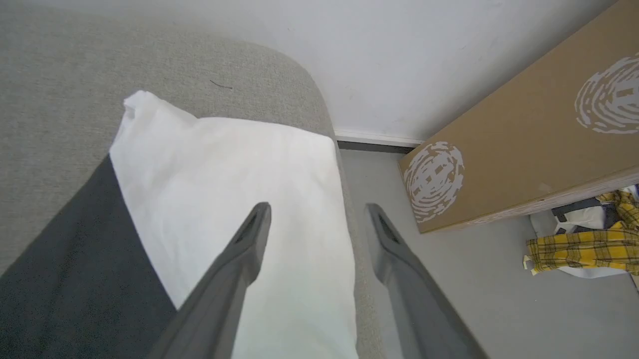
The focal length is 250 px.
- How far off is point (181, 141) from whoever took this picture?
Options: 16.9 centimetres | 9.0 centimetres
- 16.9 centimetres
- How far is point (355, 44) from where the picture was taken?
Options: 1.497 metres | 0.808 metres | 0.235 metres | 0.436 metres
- 0.436 metres
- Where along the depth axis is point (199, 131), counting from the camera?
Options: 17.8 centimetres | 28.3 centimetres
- 17.8 centimetres
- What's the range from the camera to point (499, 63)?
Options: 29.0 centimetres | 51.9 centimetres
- 51.9 centimetres
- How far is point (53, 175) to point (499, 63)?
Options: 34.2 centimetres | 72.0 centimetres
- 72.0 centimetres
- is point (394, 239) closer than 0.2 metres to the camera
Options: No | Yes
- Yes
